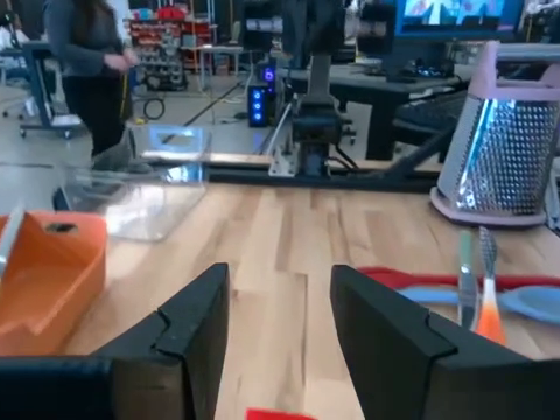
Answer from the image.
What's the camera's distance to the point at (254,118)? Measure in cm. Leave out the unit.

449.1

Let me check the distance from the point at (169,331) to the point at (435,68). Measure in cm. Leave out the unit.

119.6

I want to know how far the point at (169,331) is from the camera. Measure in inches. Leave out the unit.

2.6

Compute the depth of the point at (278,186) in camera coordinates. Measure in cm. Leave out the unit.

72.7

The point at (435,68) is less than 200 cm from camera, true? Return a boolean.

True

